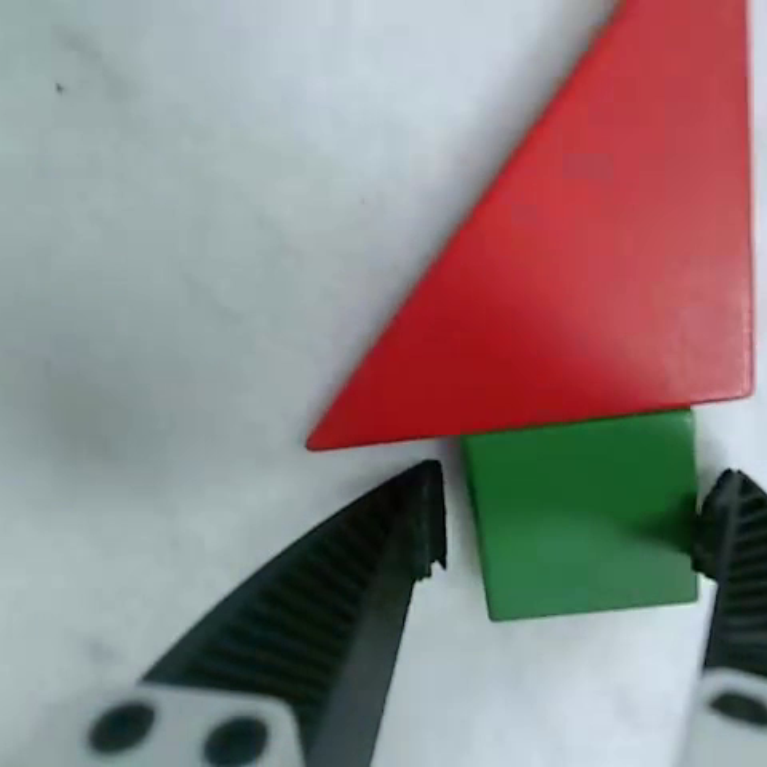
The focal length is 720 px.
Prompt: The green square at [582, 504] — how wide is it in reality in cm?
Response: 3.4

Prompt: Could you estimate how far the red triangle at [590, 294] is from the camera in cm?
Response: 10.2

Prompt: How far is the green square at [582, 504] from where the picture was taken in cm?
Response: 11.3

